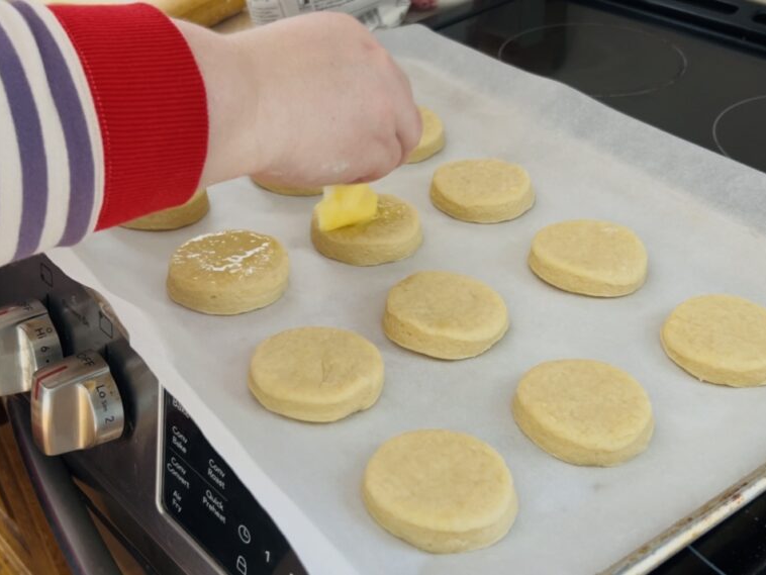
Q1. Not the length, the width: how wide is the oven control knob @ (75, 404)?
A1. 0.048 m

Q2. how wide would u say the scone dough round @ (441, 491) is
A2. 0.069 m

